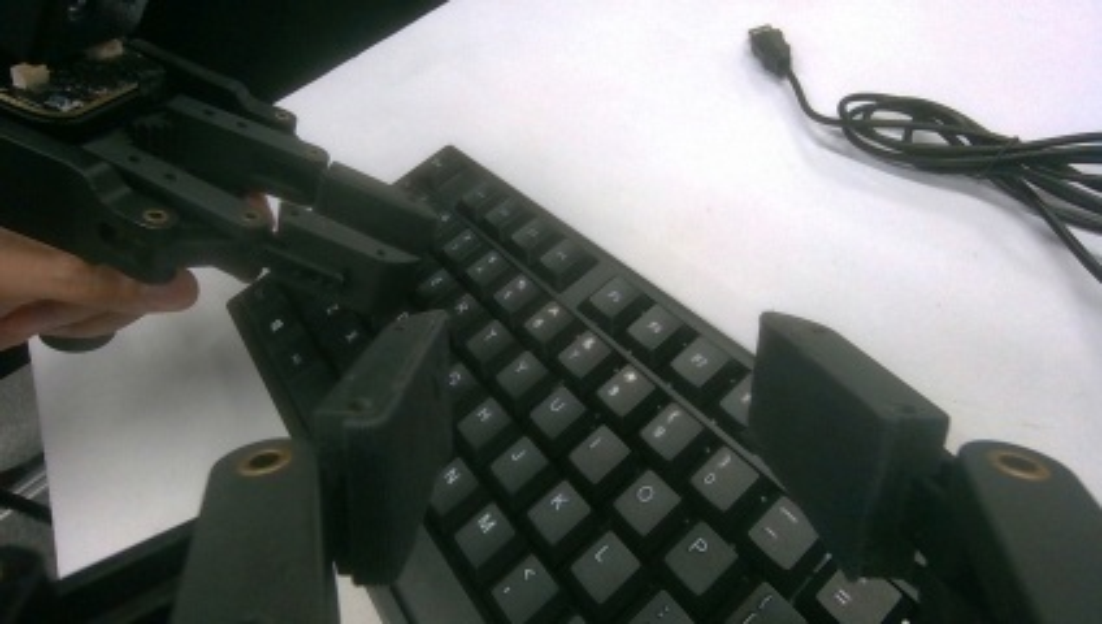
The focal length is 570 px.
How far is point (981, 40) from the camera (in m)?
0.26
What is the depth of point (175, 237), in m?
0.15
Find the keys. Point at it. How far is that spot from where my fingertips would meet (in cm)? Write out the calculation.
Where the fingertips would meet: at (594, 345), depth ≈ 11.2 cm
Keys: at (596, 453), depth ≈ 16.0 cm
Ahead = object depth - fingertip depth = 16.0 - 11.2 = 4.8 cm
Right of the fingertips ≈ 0.4 cm
Down from the fingertips ≈ 3.3 cm
Total distance = sqrt(ahead^2 + right^2 + down^2) = sqrt(4.8^2 + 0.4^2 + 3.3^2) = 5.8 cm
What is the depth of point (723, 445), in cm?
15.3
